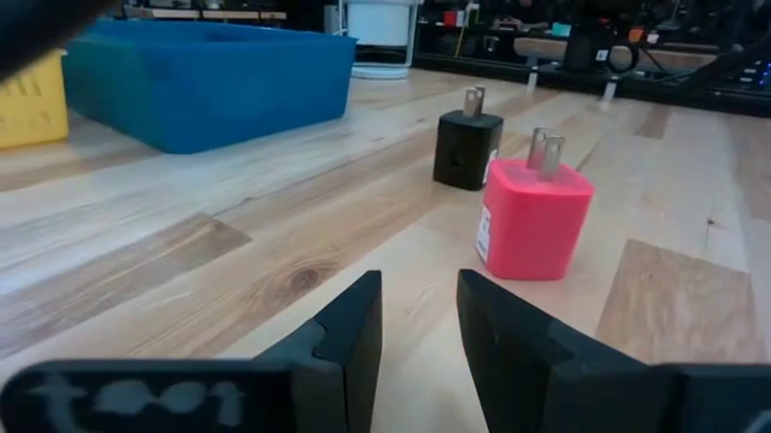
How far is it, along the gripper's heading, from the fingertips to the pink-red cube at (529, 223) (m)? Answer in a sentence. Looking down the gripper's axis, the fingertips are behind the pink-red cube at (529, 223) by 0.043 metres.
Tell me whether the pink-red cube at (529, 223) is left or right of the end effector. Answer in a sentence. Aligning the TCP with the pink-red cube at (529, 223) requires a shift to the right.
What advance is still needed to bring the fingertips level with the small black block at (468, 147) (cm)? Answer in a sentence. Ignoring sideways offset, the small black block at (468, 147) is ahead of the fingertips along the approach axis by 12.7 centimetres.
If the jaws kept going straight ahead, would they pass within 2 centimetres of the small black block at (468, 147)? no
